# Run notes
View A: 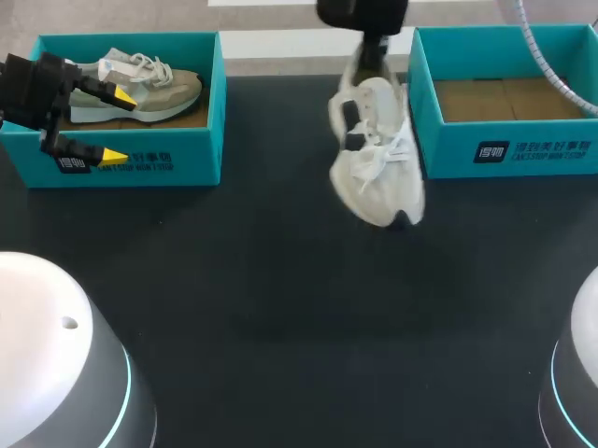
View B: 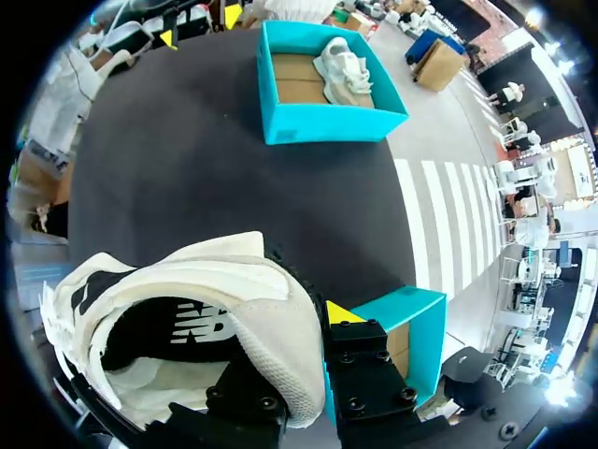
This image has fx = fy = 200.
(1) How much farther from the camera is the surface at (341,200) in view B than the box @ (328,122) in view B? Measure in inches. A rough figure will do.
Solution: 4 inches.
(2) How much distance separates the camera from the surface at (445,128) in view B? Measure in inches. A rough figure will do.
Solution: 71 inches.
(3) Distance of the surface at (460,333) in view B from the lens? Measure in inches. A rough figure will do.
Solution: 67 inches.
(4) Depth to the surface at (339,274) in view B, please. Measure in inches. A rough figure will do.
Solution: 17 inches.
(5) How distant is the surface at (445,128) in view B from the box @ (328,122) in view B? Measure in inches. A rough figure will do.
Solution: 96 inches.
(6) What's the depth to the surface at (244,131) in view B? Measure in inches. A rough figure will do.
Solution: 15 inches.
